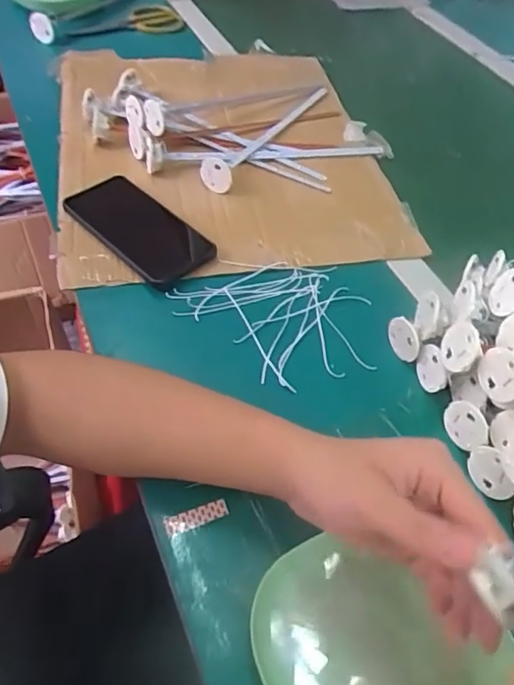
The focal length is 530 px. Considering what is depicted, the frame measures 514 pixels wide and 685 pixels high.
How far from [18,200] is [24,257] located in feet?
0.746

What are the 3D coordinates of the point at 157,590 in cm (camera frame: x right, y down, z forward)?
(-11.4, 28.4, 61.0)

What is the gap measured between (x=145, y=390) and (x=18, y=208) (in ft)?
3.798

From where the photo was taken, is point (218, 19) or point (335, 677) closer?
point (335, 677)

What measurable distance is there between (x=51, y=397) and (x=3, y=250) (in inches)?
38.38

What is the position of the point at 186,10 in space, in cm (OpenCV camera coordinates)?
(-13.5, -63.9, 102.7)

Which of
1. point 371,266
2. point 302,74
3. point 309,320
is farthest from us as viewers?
point 302,74

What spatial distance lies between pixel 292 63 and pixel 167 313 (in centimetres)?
54.9

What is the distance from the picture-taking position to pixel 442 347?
0.424m

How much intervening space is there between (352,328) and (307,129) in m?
0.349

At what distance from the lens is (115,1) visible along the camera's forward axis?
0.939 meters

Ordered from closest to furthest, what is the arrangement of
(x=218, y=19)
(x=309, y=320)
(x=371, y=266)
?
(x=309, y=320) < (x=371, y=266) < (x=218, y=19)

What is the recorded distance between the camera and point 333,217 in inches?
23.04

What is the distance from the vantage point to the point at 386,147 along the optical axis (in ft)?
2.297

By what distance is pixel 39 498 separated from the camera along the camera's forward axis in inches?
21.91

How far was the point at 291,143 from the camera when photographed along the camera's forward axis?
686 millimetres

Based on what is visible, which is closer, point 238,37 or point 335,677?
point 335,677

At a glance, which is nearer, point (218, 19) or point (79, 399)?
point (79, 399)

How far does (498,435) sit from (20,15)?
968mm

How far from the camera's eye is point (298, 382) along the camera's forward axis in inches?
17.82

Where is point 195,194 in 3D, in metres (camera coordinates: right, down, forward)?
(-0.070, -0.168, 0.606)

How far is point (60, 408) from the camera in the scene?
1.202ft

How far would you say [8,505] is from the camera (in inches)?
19.63
